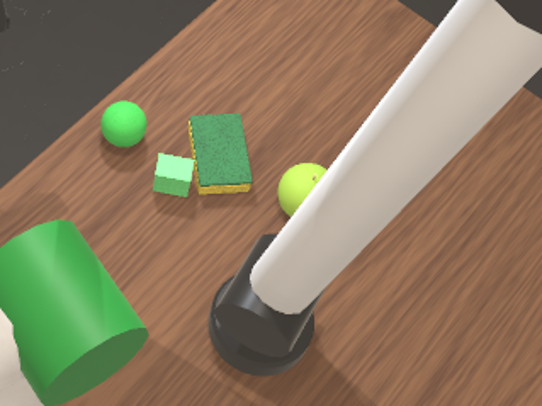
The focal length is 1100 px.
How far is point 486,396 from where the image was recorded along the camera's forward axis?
4.210ft

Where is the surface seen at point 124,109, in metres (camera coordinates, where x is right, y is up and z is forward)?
(-0.175, 0.112, 1.311)

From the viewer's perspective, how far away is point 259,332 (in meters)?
1.16

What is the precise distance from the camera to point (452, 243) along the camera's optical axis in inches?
53.88

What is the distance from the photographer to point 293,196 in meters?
1.30

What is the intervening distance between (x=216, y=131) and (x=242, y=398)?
0.33m

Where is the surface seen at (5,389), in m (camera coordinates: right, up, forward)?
(-0.207, -0.147, 0.854)

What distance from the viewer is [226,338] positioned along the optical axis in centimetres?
122.1

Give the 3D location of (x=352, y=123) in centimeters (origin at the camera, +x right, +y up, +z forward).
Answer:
(10.4, 10.3, 142.7)

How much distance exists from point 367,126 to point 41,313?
286 mm

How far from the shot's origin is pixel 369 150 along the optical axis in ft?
2.81

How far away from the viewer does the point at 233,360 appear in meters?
1.23

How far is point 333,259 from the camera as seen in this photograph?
3.297 feet

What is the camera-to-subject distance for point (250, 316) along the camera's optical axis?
1.14m
